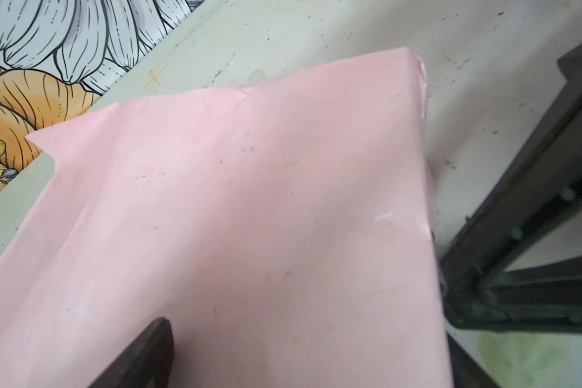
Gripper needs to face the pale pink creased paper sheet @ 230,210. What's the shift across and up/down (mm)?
Translate 22 millimetres left and 22 millimetres up.
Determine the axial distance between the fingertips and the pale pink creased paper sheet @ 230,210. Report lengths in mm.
About 31 millimetres, forward only.
